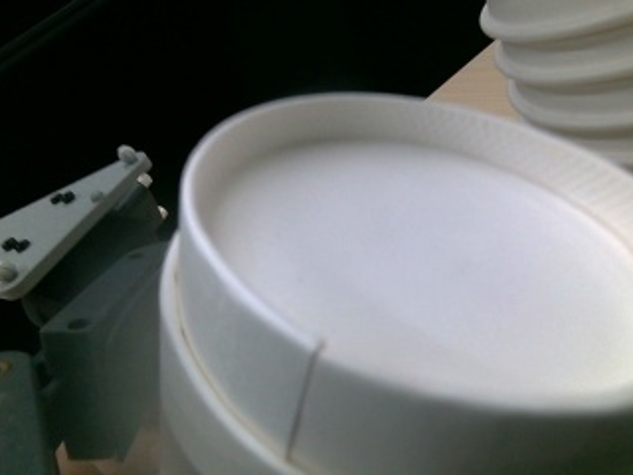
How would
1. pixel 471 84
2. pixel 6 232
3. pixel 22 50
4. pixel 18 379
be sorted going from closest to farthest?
pixel 18 379 → pixel 6 232 → pixel 471 84 → pixel 22 50

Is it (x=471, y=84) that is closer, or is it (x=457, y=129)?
(x=457, y=129)

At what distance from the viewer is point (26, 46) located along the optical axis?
0.907m

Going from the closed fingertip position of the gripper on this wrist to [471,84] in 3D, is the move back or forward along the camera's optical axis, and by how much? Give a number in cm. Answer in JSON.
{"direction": "forward", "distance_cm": 42.4}

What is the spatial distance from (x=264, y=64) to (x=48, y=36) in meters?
0.488

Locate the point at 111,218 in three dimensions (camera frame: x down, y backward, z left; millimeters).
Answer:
(-7, -154, 74)

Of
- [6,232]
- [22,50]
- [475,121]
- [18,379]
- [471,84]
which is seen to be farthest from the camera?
[22,50]

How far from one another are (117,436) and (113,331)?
0.75 inches

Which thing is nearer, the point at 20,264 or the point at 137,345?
the point at 137,345

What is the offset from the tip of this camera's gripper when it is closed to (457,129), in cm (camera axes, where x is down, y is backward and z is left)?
(-3.5, -0.1, -3.0)

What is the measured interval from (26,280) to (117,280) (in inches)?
2.54

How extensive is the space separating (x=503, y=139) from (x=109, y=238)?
0.132 metres

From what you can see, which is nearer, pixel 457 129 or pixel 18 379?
pixel 18 379

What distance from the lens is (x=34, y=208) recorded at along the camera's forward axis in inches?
6.06

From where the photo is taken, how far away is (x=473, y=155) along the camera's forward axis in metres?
0.113

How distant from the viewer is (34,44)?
0.912 meters

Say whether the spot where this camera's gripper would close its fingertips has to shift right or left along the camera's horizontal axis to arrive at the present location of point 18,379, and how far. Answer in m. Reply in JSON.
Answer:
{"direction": "left", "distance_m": 0.053}

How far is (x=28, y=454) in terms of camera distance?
5.4cm

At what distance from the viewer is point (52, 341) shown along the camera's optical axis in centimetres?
7.1

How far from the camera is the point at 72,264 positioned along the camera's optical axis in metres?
0.142

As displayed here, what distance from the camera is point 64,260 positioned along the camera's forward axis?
0.458 ft

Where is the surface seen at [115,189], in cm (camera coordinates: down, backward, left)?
(-1.7, -15.1, 7.1)

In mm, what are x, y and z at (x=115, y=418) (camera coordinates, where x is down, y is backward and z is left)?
(33, -76, 36)

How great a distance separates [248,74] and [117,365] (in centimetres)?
113.6

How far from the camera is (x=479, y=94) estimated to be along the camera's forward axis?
1.667ft

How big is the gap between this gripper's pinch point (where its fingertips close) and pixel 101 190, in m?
0.094
